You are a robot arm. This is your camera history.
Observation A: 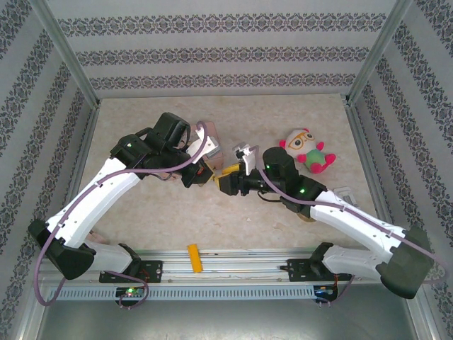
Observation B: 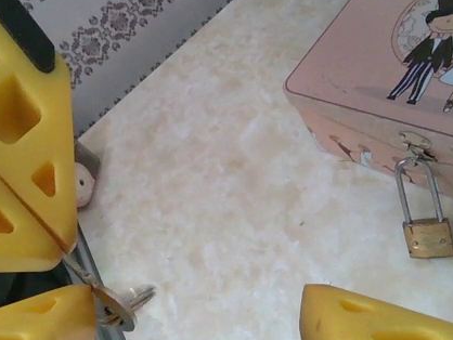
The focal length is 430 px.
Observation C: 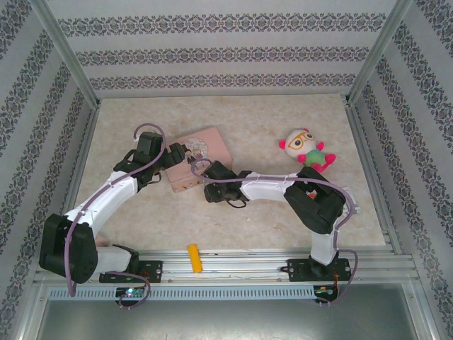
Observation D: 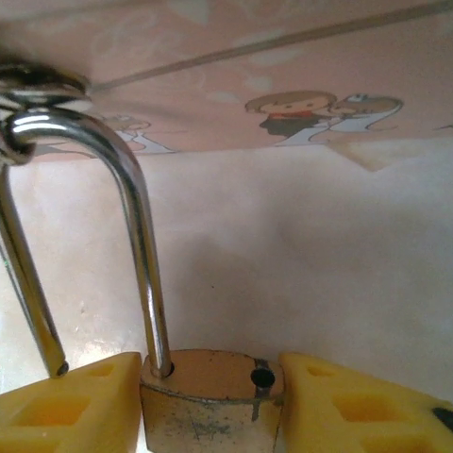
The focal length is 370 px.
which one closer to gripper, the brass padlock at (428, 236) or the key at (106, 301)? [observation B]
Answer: The key
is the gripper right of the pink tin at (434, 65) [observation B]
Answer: No
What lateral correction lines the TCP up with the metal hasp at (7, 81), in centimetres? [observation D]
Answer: Left: 2.4 cm
